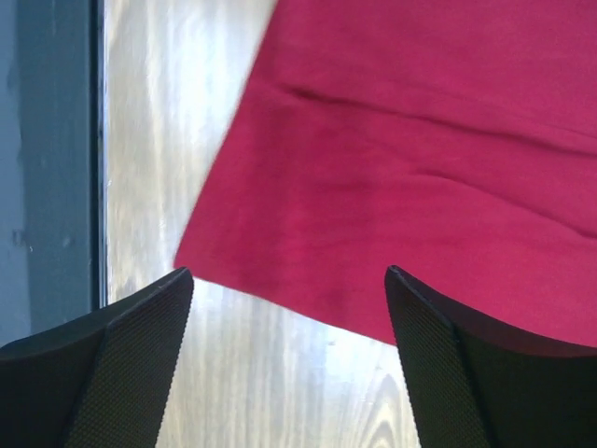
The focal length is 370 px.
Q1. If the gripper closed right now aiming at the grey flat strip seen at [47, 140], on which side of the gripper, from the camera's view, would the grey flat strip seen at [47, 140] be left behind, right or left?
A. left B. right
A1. A.

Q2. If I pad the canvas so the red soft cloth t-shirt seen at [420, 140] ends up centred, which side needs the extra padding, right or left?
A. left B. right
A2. B.

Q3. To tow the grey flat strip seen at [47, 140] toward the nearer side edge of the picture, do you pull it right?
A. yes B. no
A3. B.

